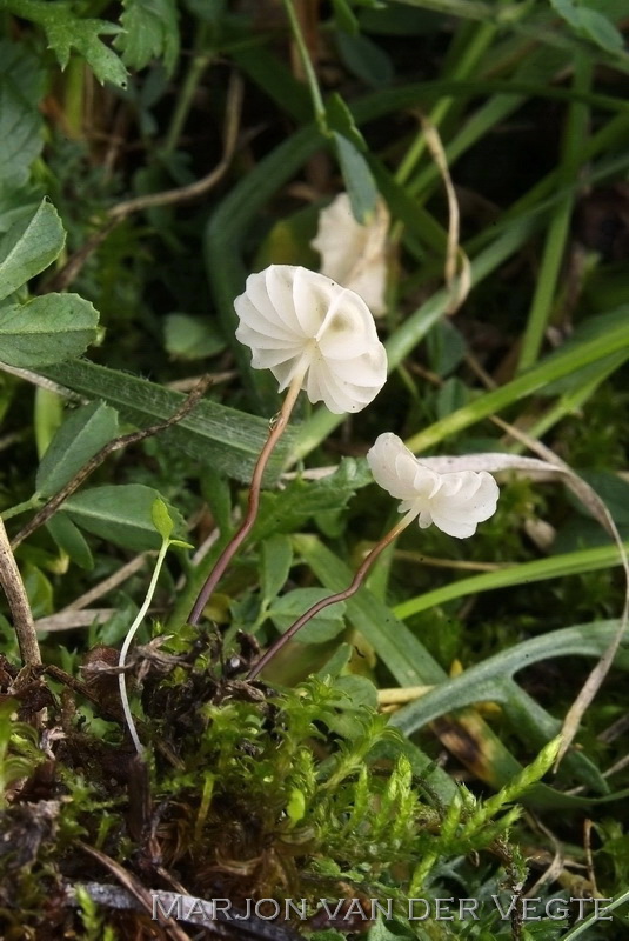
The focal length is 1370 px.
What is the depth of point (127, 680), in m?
0.092
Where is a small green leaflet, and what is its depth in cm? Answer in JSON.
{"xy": [121, 515], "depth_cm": 10.1}
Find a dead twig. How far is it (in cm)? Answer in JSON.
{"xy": [102, 456], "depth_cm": 10.0}
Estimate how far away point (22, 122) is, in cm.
11.4
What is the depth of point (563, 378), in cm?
12.7
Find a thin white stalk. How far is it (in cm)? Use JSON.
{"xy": [129, 641], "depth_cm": 9.3}
